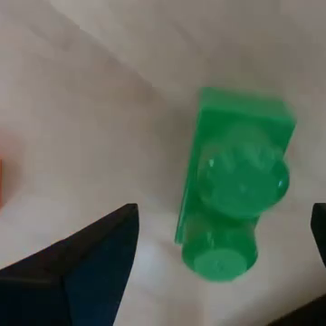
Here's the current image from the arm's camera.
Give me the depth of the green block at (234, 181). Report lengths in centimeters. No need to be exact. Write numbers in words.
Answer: Nine centimetres
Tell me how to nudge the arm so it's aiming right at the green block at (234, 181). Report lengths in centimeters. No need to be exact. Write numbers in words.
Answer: Right: zero centimetres, up: two centimetres
